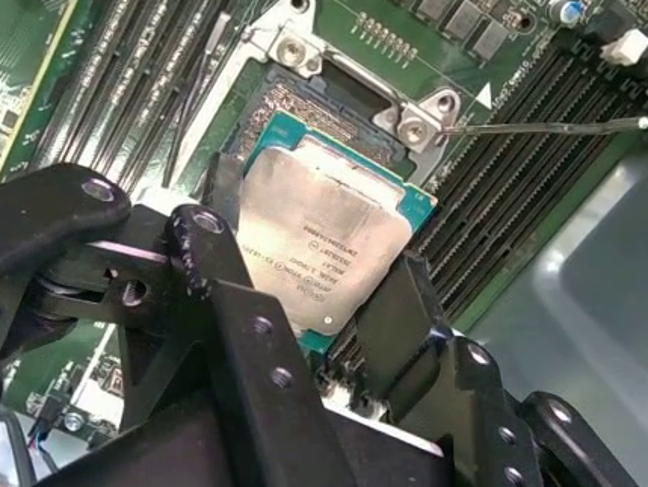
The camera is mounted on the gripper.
am i right that the cpu at pixel (x=337, y=242) is further from camera than the point at (x=446, y=191)

No.

Can you tell me which is farther away, the point at (x=478, y=171) or the point at (x=526, y=457)?

The point at (x=478, y=171).

If you measured straight from the point at (x=526, y=457) to the point at (x=156, y=313) with a ruler, what would you get? Round it.

7 cm.

how far is it the point at (x=292, y=304) to the cpu at pixel (x=337, y=242)
Round it.

2 cm.

Report the depth value at the point at (x=311, y=117). Round it.

19 cm.

Need depth of the point at (x=292, y=304) from the camera. Round it.

15 cm.

How far back from the lens is the point at (x=156, y=313)? Round it.

11 cm.

How far away does the point at (x=499, y=301) sit from the point where this was shot? Round it.

23 cm.

